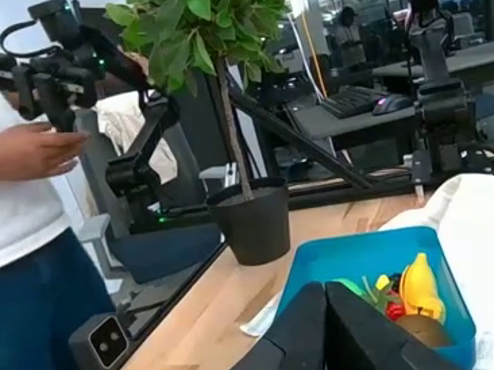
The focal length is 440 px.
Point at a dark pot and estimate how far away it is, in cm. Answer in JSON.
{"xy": [253, 219], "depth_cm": 58.9}
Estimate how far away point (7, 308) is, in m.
0.659
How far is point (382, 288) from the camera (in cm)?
36.5
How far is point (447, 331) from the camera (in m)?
0.301
